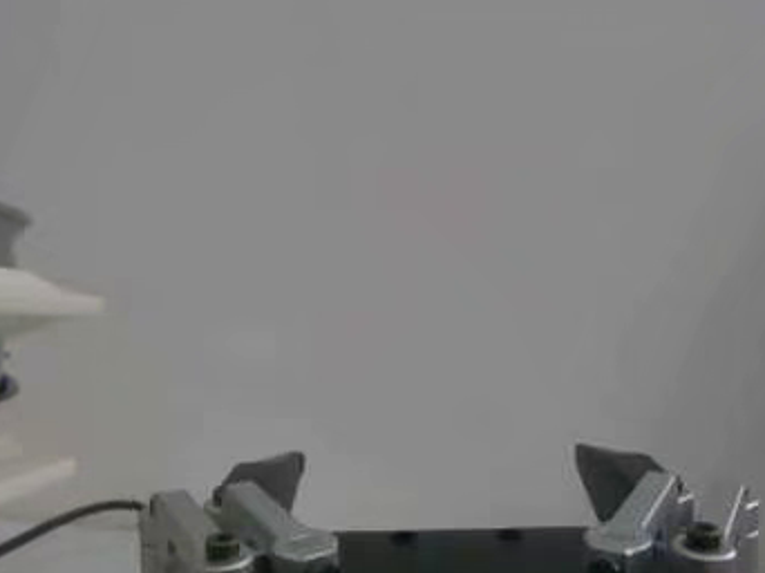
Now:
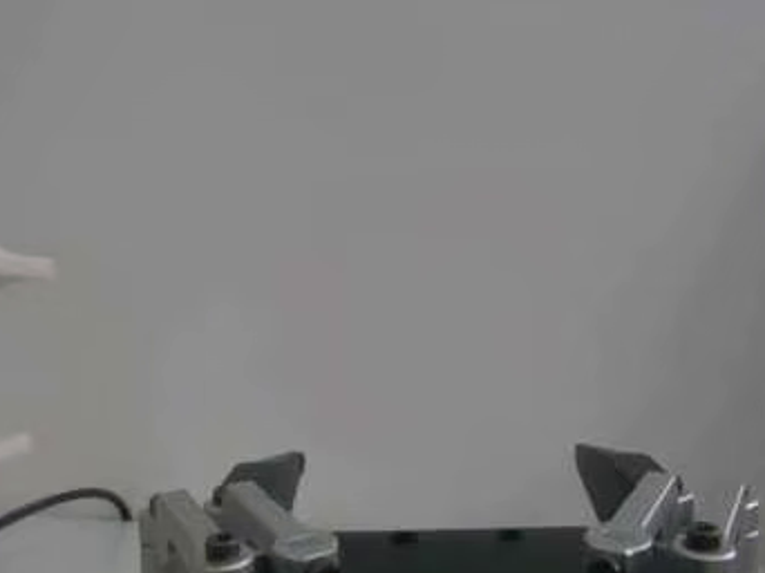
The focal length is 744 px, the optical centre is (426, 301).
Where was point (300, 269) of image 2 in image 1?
[326, 292]
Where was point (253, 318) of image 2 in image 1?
[280, 339]
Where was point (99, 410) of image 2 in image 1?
[129, 424]
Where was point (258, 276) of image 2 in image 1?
[285, 298]
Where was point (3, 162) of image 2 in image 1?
[45, 183]
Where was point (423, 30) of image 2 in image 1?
[451, 62]
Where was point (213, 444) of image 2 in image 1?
[238, 460]
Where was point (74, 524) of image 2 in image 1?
[105, 534]
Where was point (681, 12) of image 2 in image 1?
[704, 47]
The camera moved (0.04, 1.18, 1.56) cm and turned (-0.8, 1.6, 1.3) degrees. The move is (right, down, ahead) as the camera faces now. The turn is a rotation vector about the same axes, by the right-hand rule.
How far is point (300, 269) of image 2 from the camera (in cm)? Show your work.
Match in image 1: (326, 292)
Lens distortion: small
Without the rotation = (326, 292) rotated by (0.8, -1.6, -1.3) degrees = (304, 284)
Shift in y = 284 − 269 = 15 px
Pixels from centre = 284 − 301 = -17 px
Depth = (focal length × move down − pixels from centre × move ahead) / shift = (744 × 1.18 − (-17) × 1.56) / 15 = (877.92 − (-26.52)) / 15 = 904.44 / 15 = 60.3 cm
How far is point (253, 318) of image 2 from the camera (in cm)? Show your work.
Match in image 1: (280, 339)
Lens distortion: small
Without the rotation = (280, 339) rotated by (0.8, -1.6, -1.3) degrees = (259, 332)
Shift in y = 332 − 318 = 14 px
Pixels from centre = 332 − 301 = 31 px
Depth = (focal length × move down − pixels from centre × move ahead) / shift = (744 × 1.18 − 31 × 1.56) / 14 = (877.92 − 48.36) / 14 = 829.56 / 14 = 59.3 cm
